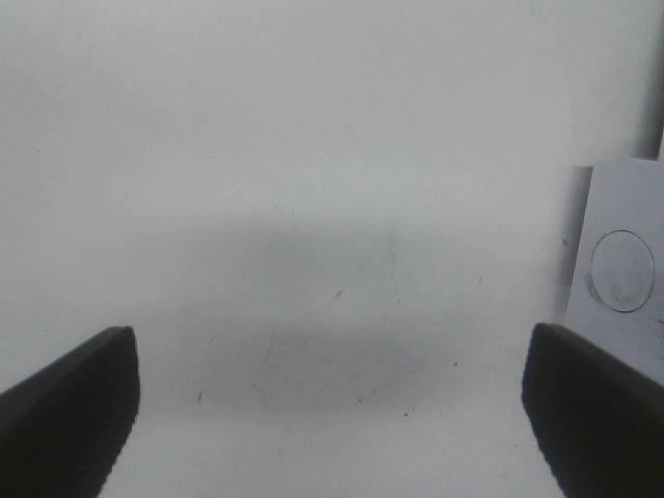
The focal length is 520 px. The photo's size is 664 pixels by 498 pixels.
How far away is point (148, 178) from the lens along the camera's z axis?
0.221 metres

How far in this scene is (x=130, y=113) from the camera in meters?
0.214

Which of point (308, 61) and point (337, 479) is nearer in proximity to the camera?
point (308, 61)

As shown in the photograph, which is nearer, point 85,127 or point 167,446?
point 85,127

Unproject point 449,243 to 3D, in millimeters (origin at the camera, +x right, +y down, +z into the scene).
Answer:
(58, 7, 257)

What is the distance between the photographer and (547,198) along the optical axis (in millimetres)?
263

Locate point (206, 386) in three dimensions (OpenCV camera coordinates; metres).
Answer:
(-0.060, 0.075, 0.247)

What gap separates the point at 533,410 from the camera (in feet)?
0.384

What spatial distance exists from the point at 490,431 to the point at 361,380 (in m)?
0.084

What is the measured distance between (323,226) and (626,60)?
6.60 inches

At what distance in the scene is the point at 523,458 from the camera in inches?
11.72

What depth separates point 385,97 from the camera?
235 millimetres

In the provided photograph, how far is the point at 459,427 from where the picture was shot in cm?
28.3

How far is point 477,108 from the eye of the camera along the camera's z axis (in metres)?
0.245

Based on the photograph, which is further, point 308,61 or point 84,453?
point 308,61

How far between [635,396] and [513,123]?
185 mm

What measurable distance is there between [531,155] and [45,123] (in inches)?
8.57

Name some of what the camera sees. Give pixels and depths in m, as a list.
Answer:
- pale panel [623,270]: 0.225 m
